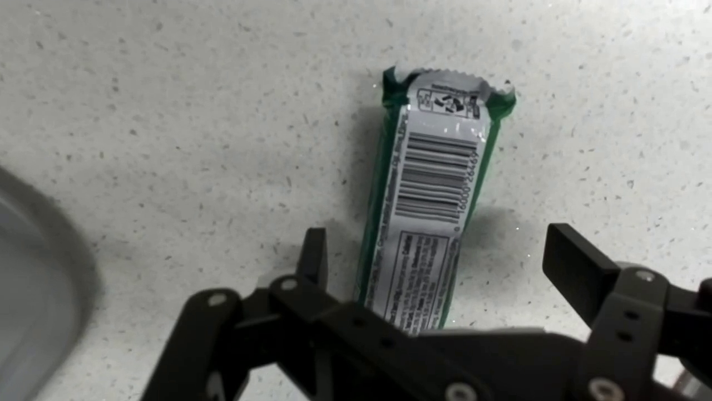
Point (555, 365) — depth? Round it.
8 centimeters
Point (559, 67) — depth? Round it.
16 centimeters
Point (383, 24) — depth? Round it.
15 centimeters
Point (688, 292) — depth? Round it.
11 centimeters
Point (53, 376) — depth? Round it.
21 centimeters
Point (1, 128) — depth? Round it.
16 centimeters
